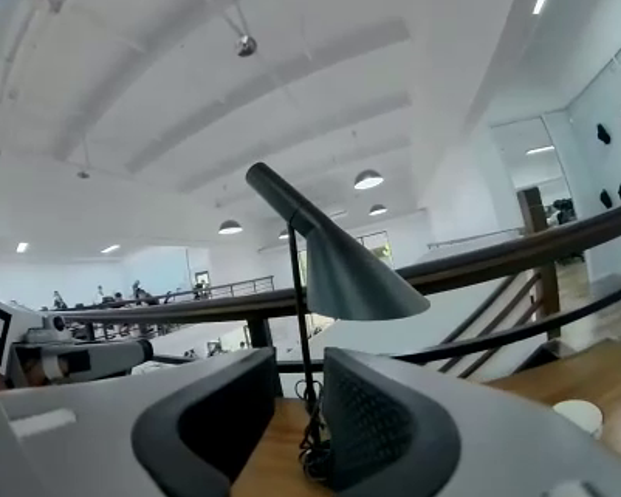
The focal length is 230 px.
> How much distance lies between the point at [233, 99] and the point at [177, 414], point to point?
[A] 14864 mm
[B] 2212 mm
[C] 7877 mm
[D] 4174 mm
D
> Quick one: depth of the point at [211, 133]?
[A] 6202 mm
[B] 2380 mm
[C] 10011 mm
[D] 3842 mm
D
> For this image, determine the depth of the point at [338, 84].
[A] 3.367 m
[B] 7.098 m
A
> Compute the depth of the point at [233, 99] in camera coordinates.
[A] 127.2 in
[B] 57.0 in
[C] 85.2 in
A
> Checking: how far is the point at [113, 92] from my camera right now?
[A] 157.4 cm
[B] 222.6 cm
B
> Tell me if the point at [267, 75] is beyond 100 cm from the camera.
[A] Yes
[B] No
A
